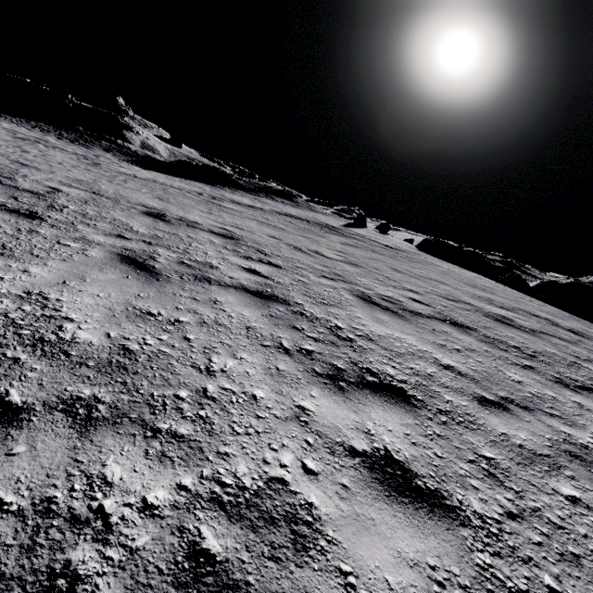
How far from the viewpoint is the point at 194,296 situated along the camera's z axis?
11.7 feet

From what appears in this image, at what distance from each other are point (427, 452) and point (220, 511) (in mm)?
1543

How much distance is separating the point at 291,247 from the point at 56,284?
6915 mm

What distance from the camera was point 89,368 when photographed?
1975 millimetres

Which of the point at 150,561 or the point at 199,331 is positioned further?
the point at 199,331

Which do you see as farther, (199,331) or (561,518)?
(199,331)

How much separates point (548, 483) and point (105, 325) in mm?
3710

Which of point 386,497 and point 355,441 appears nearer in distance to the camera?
point 386,497

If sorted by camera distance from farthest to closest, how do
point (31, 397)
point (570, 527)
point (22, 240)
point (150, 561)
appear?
point (22, 240) > point (570, 527) > point (31, 397) > point (150, 561)

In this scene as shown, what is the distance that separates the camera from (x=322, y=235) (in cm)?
1546

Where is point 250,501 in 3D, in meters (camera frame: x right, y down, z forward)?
(-0.22, 1.01, 1.45)

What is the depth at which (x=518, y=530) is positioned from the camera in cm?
176

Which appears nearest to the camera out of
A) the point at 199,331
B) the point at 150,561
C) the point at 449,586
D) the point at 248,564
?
the point at 150,561

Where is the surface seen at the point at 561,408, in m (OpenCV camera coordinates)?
(3.25, 1.37, 3.64)

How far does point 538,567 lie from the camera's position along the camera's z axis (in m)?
1.57

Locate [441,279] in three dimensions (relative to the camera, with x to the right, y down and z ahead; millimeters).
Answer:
(5945, -703, 12156)

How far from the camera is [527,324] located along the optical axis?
27.1 feet

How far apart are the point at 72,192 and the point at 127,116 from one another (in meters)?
74.9

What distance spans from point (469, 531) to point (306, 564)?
1013 millimetres

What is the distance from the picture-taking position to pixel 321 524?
145cm

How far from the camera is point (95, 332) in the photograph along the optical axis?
2.36 metres

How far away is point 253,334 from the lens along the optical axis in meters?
3.12

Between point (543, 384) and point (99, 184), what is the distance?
41.6ft
